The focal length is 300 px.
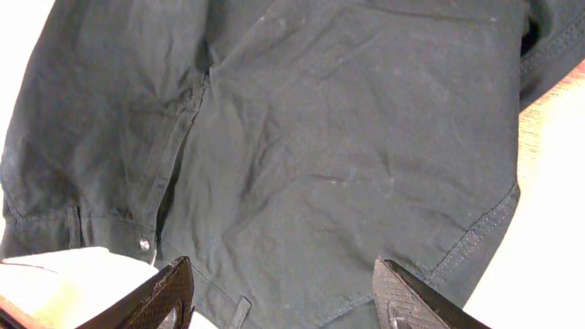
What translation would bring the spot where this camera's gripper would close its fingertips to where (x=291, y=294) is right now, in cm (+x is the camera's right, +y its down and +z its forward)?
(0.1, 8.5, 17.6)

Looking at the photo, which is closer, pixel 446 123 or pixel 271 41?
pixel 446 123

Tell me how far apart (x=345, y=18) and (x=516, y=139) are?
0.165 meters

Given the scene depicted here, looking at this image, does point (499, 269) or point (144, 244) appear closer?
point (499, 269)

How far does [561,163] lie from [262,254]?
24.4 centimetres

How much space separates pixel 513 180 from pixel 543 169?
0.78 inches

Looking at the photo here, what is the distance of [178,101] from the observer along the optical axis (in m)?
0.313

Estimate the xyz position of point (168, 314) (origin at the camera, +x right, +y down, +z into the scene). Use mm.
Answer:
(-31, 39, 76)

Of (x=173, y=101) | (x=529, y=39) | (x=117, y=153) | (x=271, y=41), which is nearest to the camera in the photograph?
(x=529, y=39)

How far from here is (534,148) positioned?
21.1cm

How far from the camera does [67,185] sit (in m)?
0.354

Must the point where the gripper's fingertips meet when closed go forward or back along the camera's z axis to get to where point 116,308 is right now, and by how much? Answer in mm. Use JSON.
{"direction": "back", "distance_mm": 34}

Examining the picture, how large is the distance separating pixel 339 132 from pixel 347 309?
6.04 inches

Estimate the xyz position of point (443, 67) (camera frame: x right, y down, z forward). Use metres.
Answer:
(0.120, -0.075, 0.230)

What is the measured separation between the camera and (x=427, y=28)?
0.766 feet

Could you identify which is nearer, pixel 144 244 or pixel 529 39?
pixel 529 39

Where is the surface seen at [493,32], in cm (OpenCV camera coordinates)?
(15.2, -9.8, 21.9)

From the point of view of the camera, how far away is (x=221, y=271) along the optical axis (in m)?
0.296

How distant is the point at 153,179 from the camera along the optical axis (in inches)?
12.78

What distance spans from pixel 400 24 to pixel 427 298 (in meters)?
0.234

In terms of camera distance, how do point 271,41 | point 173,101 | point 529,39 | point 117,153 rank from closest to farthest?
1. point 529,39
2. point 271,41
3. point 173,101
4. point 117,153

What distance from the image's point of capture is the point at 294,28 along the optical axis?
270 mm

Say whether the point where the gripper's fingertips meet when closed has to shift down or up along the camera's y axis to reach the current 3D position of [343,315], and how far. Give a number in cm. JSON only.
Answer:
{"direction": "down", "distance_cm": 9.8}

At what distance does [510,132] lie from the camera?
0.215 m

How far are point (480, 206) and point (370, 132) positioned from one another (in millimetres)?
100

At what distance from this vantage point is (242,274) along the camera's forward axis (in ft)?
0.943

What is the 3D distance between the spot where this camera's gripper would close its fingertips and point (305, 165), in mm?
176
